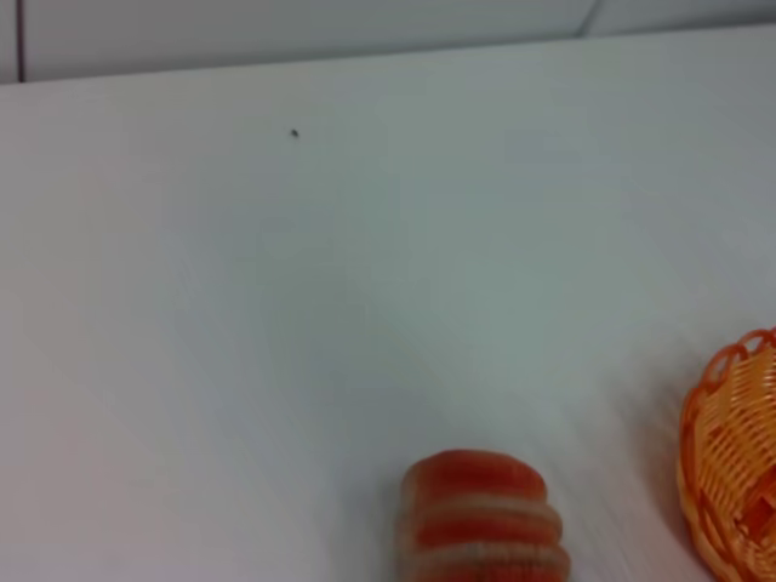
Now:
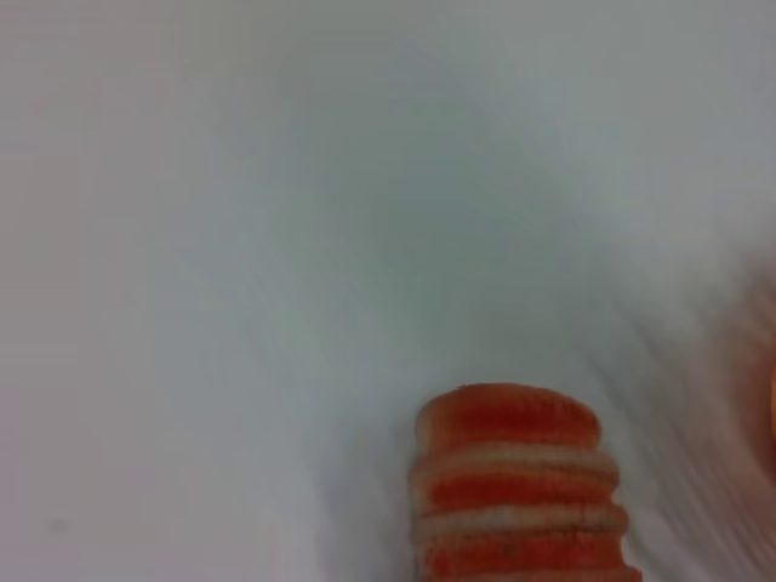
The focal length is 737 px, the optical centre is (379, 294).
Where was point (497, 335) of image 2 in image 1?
[460, 420]
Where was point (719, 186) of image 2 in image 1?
[629, 311]
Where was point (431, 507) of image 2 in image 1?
[417, 545]
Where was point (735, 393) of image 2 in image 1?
[649, 475]
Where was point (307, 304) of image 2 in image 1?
[307, 389]
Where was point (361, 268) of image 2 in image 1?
[351, 362]
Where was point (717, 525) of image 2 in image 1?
[640, 581]
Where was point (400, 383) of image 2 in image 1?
[384, 456]
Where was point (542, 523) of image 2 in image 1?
[506, 555]
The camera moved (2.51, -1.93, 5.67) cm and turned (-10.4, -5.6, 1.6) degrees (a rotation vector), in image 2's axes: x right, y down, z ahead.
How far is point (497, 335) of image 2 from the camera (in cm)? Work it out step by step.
Match in image 1: (460, 420)
Lens distortion: small
With the camera's turn undone = (460, 420) rotated by (10.4, 5.6, -1.6) degrees = (534, 283)
Parallax in y = 283 − 335 = -52 px
Pixels from centre = 283 − 294 = -11 px
Depth = (focal length × move down − pixels from centre × move ahead) / parallax = (737 × (-1.93) − (-11) × 5.67) / (-52) = (-1422.41 − (-62.37)) / (-52) = -1360.04 / (-52) = 26.2 cm
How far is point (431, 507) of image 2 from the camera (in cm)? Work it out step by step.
Match in image 1: (417, 545)
Lens distortion: small
With the camera's turn undone = (417, 545) rotated by (10.4, 5.6, -1.6) degrees = (492, 402)
Parallax in y = 402 − 507 = -105 px
Pixels from centre = 402 − 294 = 108 px
Depth = (focal length × move down − pixels from centre × move ahead) / parallax = (737 × (-1.93) − 108 × 5.67) / (-105) = (-1422.41 − 612.36) / (-105) = -2034.77 / (-105) = 19.4 cm
